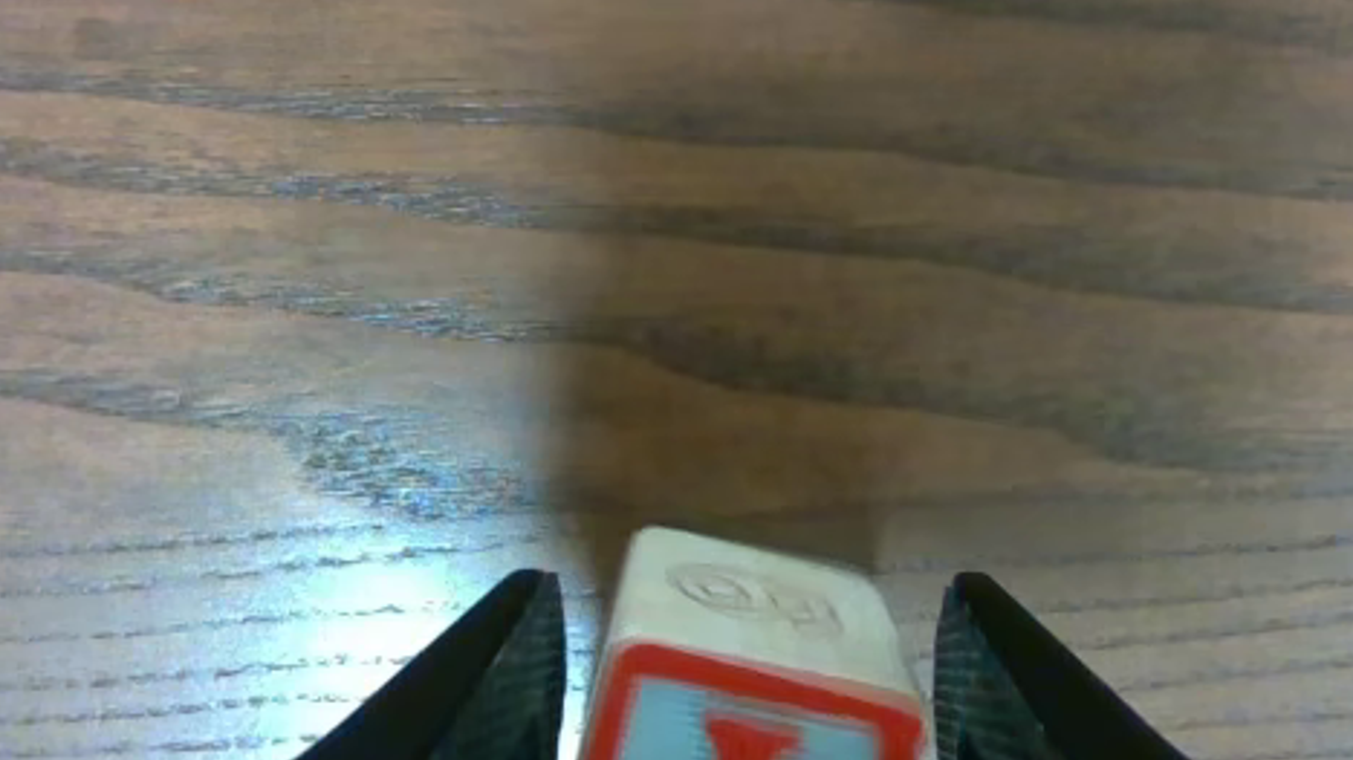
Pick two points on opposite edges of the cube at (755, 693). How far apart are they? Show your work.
True span ≈ 3.0 cm
Opposite edges: (601, 662), (922, 727)
Span in the image = sqrt((922 - 601)^2 + (727 - 662)^2) = 328 px
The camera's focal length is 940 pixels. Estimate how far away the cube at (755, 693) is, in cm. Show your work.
Distance = focal length * true span / span in the image = 940 * 3.0 / 328 = 8.6 cm
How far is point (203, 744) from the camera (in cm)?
11.3
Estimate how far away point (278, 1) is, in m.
0.107
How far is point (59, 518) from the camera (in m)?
0.110
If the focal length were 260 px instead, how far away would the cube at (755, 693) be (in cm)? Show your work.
Distance = focal length * true span / span in the image = 260 * 3.0 / 328 = 2.4 cm
